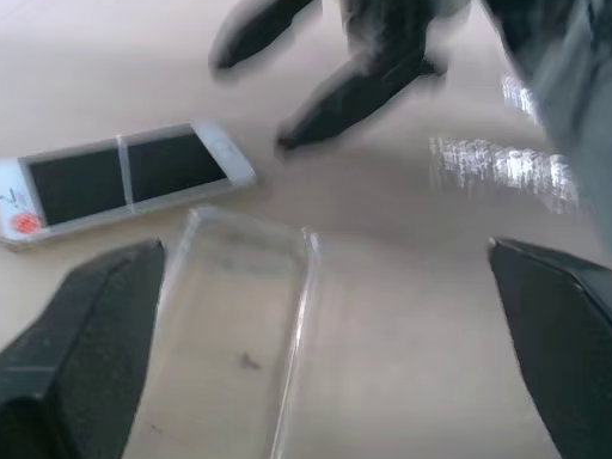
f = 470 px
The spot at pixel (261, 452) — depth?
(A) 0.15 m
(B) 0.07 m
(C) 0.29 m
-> (A) 0.15 m
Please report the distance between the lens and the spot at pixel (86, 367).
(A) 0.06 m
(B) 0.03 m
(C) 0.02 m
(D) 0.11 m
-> (A) 0.06 m
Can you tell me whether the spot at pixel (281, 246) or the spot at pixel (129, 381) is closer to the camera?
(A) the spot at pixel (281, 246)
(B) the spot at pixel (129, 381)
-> (B) the spot at pixel (129, 381)
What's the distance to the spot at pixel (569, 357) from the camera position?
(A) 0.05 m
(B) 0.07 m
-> (B) 0.07 m
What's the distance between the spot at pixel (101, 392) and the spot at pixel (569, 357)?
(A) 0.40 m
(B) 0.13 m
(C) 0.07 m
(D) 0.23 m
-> (C) 0.07 m
